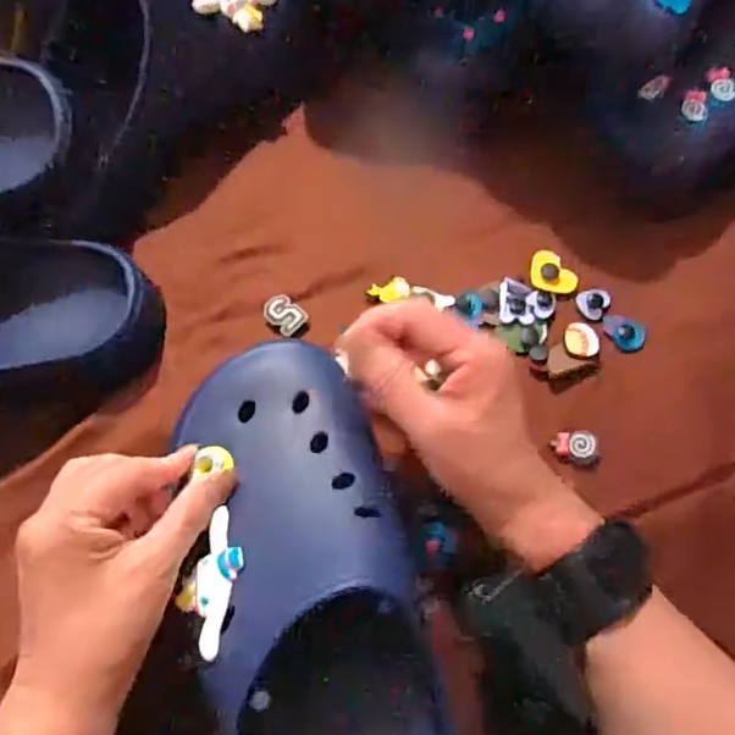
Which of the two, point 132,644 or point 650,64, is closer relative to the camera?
point 132,644

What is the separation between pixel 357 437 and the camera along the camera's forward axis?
1.190 ft

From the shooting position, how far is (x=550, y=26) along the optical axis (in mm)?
449

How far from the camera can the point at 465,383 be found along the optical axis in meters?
0.323

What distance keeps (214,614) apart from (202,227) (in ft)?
0.862

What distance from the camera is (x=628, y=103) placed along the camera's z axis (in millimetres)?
447

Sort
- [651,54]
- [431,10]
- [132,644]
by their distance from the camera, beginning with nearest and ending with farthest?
[132,644] < [651,54] < [431,10]

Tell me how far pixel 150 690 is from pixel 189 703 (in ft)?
0.067

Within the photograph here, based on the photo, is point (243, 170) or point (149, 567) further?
point (243, 170)

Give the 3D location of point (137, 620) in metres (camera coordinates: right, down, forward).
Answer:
(-0.103, 0.113, 0.319)

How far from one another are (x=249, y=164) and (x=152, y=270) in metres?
0.111

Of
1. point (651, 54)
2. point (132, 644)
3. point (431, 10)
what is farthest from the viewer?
point (431, 10)

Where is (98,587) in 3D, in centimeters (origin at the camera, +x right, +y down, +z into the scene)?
(-11.8, 9.7, 31.5)

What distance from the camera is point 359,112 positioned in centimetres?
51.6

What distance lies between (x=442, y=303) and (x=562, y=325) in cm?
7.4

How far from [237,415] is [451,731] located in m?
0.184

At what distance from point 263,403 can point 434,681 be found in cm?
16.1

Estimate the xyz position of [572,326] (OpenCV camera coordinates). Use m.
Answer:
(0.125, -0.025, 0.437)

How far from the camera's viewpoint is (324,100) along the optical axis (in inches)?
20.31

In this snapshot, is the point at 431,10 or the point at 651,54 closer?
the point at 651,54

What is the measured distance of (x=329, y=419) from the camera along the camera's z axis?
368 mm

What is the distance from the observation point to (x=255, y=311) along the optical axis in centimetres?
45.8

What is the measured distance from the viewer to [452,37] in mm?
478
